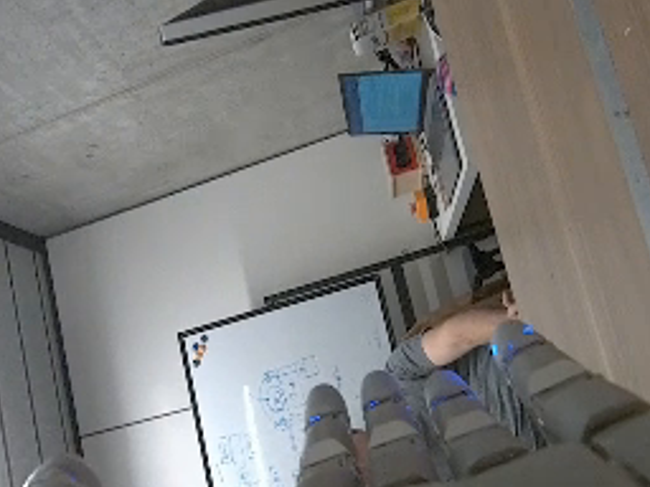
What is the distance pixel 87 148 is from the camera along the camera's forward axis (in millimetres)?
1966

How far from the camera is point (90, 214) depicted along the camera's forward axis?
2.42m

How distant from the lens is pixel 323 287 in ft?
6.64

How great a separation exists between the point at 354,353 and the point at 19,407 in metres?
1.29

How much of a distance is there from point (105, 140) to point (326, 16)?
83.2cm

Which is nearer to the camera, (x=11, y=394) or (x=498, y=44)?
(x=498, y=44)

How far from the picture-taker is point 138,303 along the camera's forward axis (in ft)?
7.76

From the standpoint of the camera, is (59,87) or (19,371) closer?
(59,87)

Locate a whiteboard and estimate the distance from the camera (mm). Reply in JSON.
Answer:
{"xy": [288, 407], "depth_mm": 1947}

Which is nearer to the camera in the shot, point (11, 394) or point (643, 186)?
point (643, 186)

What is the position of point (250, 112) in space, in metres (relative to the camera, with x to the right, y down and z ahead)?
(-0.280, -0.416, 2.086)

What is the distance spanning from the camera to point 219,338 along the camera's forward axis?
2039mm

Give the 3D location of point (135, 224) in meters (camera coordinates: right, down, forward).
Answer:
(-0.845, -0.073, 2.450)

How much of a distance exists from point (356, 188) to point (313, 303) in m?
0.55

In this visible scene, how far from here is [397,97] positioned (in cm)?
160.2

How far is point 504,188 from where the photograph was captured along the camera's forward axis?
1.520 feet

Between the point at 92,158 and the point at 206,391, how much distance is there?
892mm

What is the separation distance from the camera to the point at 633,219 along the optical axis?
27.3 centimetres
